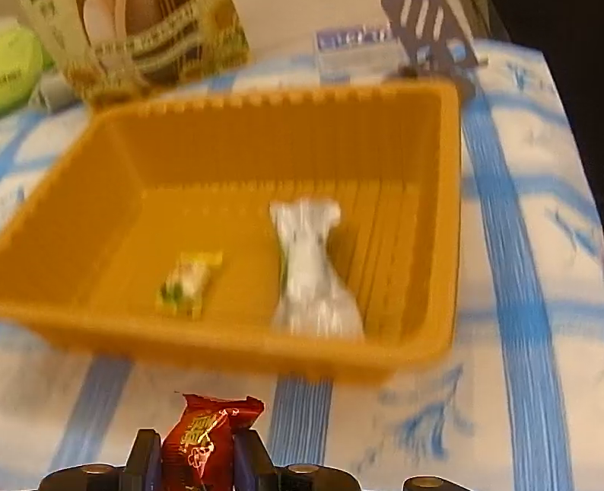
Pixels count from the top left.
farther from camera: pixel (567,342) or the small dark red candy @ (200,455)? pixel (567,342)
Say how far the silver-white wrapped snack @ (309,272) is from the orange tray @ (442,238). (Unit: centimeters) 8.3
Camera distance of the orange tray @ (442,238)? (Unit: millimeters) 252
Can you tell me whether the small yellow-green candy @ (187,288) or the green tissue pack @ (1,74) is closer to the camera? small yellow-green candy
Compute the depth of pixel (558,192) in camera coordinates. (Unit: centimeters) 35.8
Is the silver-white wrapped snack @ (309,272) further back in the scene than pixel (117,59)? Nope
